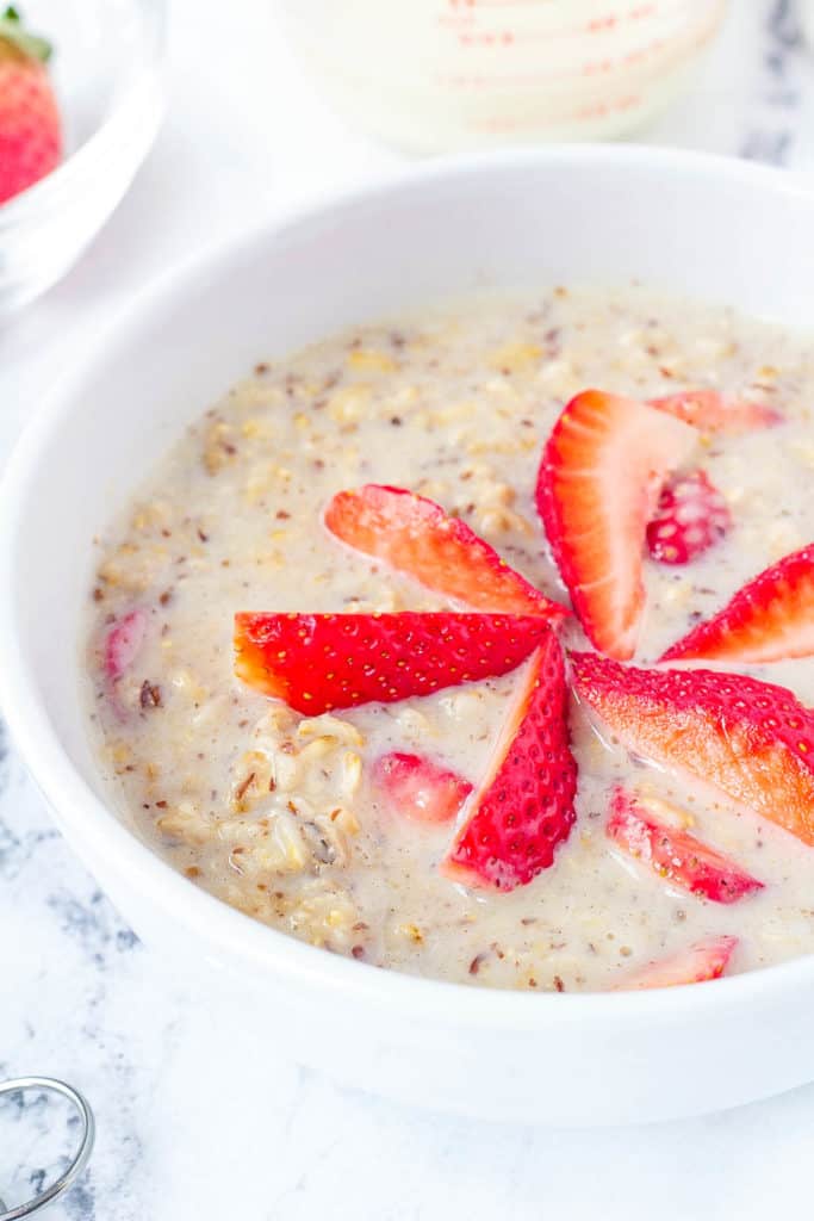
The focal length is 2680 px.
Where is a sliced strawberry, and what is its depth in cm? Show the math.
Pixel: (376, 655)
Endpoints: (235, 664), (547, 634)
Apparent span = √((547 − 235)² + (664 − 634)²) = 313 px
Physical span ≈ 3.6 cm
Depth = focal length × physical span / apparent span = 2680 × 3.6 / 313 = 30.8 cm
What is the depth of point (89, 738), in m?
0.309
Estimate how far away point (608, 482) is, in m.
0.328
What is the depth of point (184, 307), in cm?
34.2
